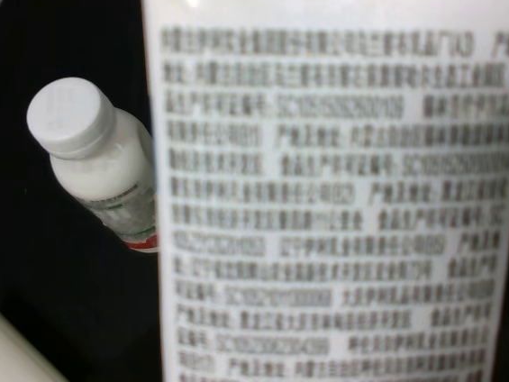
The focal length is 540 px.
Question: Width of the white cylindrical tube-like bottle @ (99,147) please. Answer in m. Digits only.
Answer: 0.056

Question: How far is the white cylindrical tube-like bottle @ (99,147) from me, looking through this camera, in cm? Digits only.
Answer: 28.8

